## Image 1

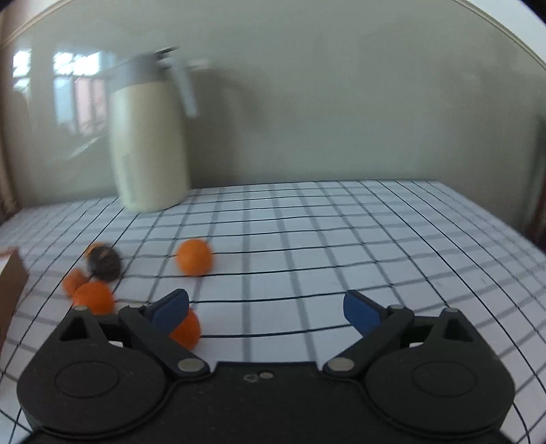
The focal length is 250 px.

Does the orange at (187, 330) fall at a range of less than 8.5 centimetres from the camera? No.
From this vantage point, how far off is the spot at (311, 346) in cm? 17.2 centimetres.
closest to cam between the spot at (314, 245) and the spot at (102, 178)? The spot at (314, 245).
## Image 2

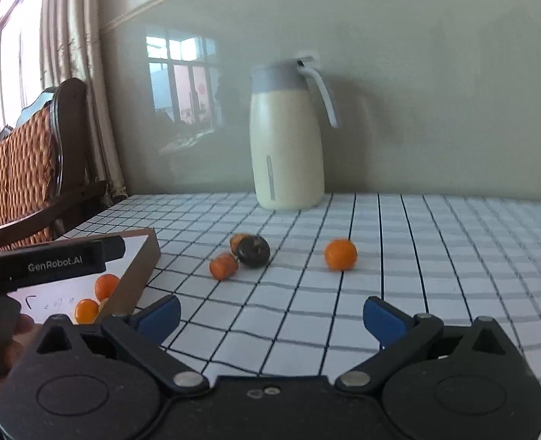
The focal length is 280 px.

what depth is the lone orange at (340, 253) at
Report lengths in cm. 31.2 centimetres.
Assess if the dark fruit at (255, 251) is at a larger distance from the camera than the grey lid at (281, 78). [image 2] No.
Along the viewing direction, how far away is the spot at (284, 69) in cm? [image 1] 42.3 centimetres.
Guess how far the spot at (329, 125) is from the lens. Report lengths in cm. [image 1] 47.8 centimetres.
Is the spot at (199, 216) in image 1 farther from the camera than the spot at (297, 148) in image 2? No.
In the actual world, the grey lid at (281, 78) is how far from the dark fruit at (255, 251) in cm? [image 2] 28.9 centimetres.
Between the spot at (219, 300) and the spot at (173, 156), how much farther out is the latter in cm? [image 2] 41.1 centimetres.
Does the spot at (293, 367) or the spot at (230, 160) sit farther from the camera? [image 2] The spot at (230, 160).
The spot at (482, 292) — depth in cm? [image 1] 19.2 centimetres.
